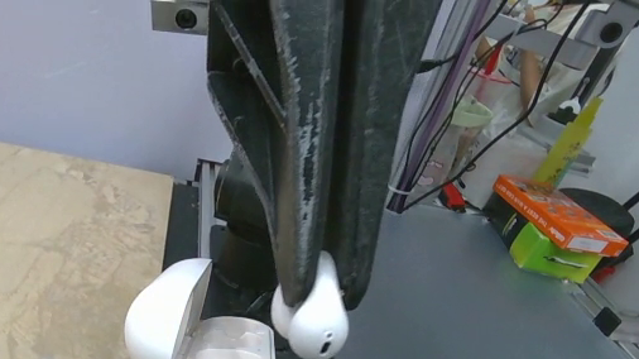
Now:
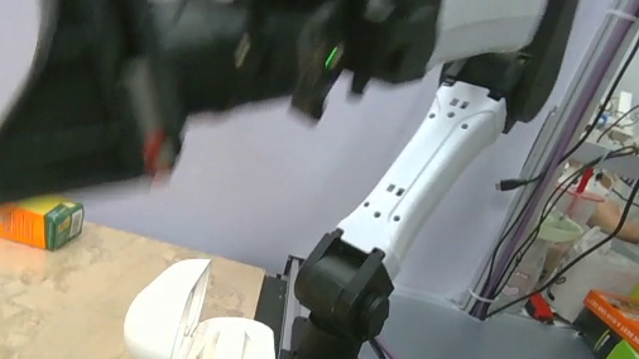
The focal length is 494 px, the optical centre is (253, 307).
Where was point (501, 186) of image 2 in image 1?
[419, 69]
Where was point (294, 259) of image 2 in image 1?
[205, 163]
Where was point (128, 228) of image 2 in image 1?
[7, 138]
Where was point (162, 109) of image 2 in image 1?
moved
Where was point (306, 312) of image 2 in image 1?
[223, 220]
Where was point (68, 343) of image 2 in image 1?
out of view
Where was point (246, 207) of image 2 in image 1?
[145, 106]
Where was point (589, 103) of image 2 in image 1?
out of view
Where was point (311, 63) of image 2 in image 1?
moved
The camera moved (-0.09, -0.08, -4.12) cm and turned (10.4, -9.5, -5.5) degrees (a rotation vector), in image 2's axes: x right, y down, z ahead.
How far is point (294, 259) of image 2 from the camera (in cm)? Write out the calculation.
In image 1: (205, 163)
Lens distortion: small
Without the rotation = (205, 163) rotated by (-10.4, 9.5, 5.5) degrees = (297, 257)
Parallax in x = 297 - 294 = 3 px, too small to triangulate
Depth by eye ~ 78.8 cm
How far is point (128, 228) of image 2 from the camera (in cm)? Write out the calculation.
In image 1: (7, 138)
Lens distortion: small
Without the rotation = (7, 138) rotated by (-10.4, 9.5, 5.5) degrees = (122, 224)
Parallax in x = 122 - 128 = -6 px, too small to triangulate
Depth by eye ~ 79.9 cm
